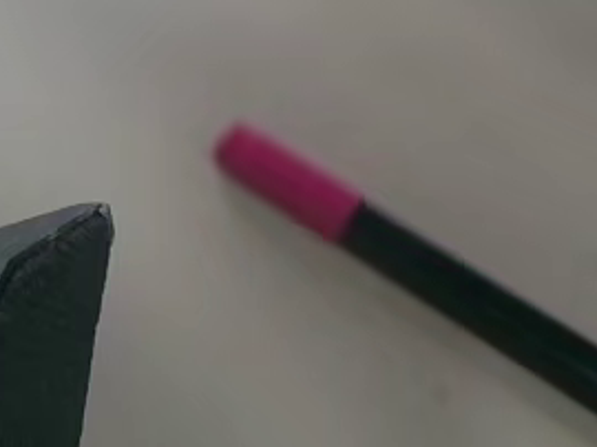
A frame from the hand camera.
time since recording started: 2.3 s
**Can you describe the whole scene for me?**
A plain, pale greyish surface fills most of the view, and a slightly blurry dark stick-shaped object with a bright pink end lies diagonally across it, running off the right side. At the lower left, a dark, angular gripper finger pokes into the frame.

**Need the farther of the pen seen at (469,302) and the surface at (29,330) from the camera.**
the pen seen at (469,302)

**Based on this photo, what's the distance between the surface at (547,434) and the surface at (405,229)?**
2 in

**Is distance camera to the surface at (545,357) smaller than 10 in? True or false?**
true

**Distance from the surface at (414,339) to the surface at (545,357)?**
1 in

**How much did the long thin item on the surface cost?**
Can't tell from the photo.

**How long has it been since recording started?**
It has been 2.3 seconds since recording started.

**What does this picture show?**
It shows a slim dark stick, like a pen or pencil, with a pink end lying on a pale surface, with part of a dark gripper finger at the left edge.

